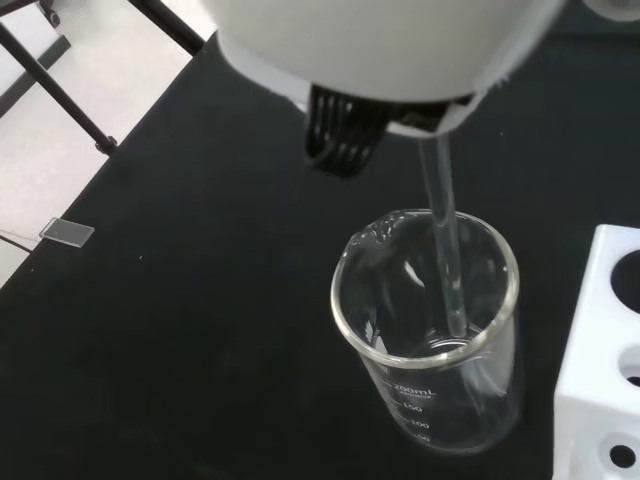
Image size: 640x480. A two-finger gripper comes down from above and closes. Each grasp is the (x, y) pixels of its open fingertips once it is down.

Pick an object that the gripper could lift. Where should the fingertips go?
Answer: [[324, 346], [546, 287]]

